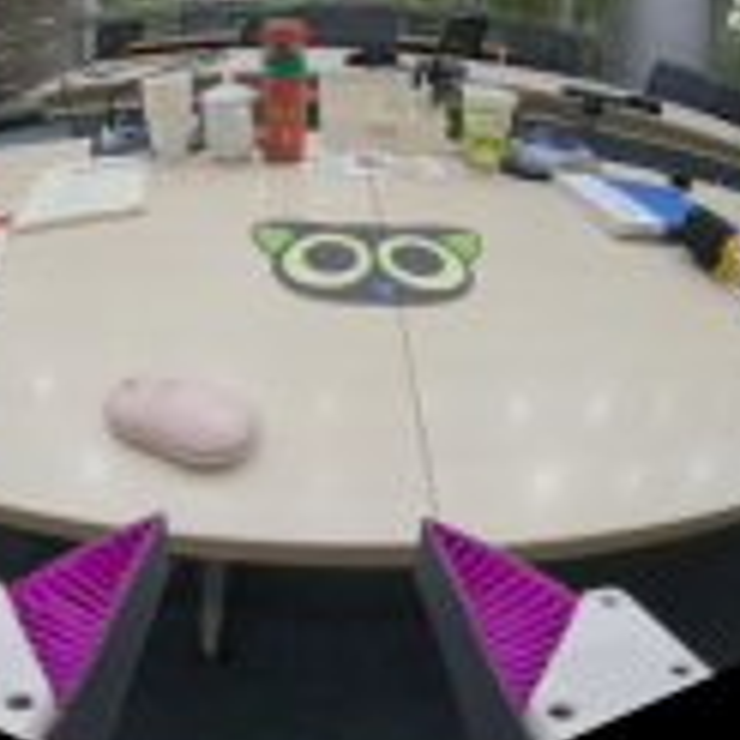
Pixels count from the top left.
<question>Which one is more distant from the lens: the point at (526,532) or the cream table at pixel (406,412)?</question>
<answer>the cream table at pixel (406,412)</answer>
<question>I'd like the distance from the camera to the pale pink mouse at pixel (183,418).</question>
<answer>29.8 cm</answer>
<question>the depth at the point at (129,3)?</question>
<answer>389.1 cm</answer>
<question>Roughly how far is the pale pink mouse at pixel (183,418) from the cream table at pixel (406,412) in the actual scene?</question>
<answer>14.8 cm</answer>
